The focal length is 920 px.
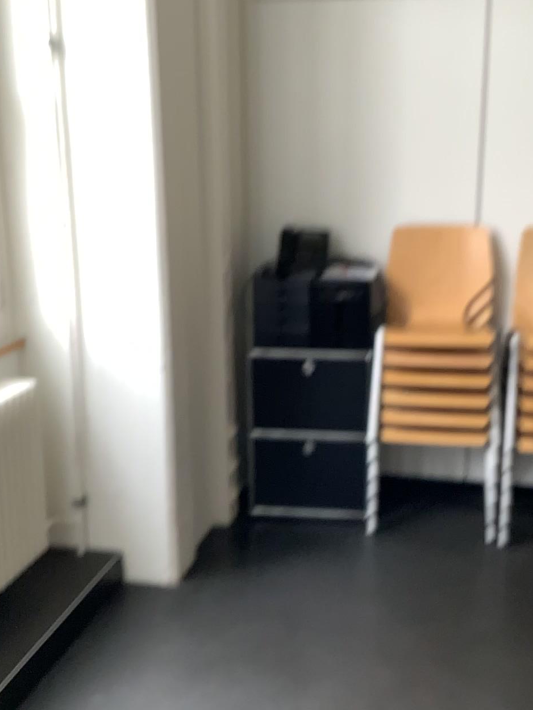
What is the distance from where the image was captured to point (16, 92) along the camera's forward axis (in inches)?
118

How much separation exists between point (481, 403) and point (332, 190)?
1154mm

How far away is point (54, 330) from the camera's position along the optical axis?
3.24 metres

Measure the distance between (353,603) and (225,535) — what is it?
74 centimetres

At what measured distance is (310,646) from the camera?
2.87 meters

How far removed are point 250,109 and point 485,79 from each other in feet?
3.28

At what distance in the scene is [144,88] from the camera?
9.73ft

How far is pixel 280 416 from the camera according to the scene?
3.86m

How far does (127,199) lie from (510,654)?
6.21 feet

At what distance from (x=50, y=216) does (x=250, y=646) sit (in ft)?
5.14

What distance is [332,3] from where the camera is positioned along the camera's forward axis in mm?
3797

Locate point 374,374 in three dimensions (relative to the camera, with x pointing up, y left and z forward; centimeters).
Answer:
(-7, -43, 365)

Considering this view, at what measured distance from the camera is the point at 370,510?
12.3 ft

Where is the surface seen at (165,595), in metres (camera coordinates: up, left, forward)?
(-0.84, 0.35, 3.21)

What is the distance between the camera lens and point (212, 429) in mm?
3608

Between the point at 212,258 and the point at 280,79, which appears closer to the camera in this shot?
the point at 212,258

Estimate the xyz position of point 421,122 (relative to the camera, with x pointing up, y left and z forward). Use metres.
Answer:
(0.97, -0.65, 3.82)

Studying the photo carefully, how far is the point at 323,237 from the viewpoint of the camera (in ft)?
13.2

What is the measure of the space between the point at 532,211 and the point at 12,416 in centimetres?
226
